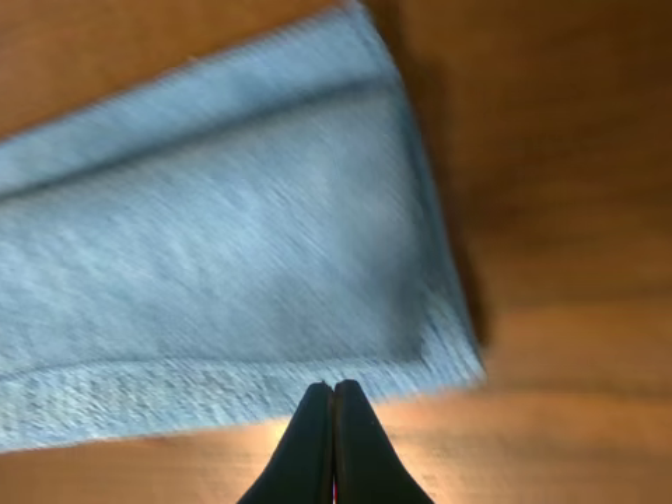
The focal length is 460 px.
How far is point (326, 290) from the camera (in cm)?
13.8
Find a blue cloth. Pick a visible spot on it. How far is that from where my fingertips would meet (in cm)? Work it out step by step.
Where the fingertips would meet: pixel (326, 416), depth ~ 9.5 cm
Blue cloth: pixel (168, 261), depth ~ 15.2 cm
Ahead = object depth - fingertip depth = 15.2 - 9.5 = 5.7 cm
Right of the fingertips ~ -5.3 cm
Down from the fingertips ~ -3.1 cm
Distance = sqrt(ahead**2 + right**2 + down**2) = sqrt(5.7**2 + (-5.3)**2 + (-3.1)**2) = 8.4 cm
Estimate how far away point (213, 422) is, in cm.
16.1
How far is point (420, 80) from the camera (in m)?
0.136
